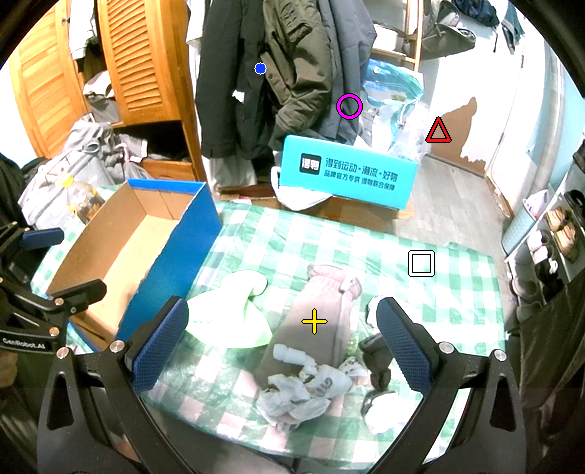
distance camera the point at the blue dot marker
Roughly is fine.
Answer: ~479mm
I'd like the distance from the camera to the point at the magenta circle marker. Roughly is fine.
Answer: ~451mm
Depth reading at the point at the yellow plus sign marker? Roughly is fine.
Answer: ~282mm
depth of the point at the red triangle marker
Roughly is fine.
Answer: ~1166mm
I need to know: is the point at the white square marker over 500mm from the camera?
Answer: no
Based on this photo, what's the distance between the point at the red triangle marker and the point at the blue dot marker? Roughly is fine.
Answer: ~1363mm
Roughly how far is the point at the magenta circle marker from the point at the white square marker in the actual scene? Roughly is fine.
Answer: ~381mm
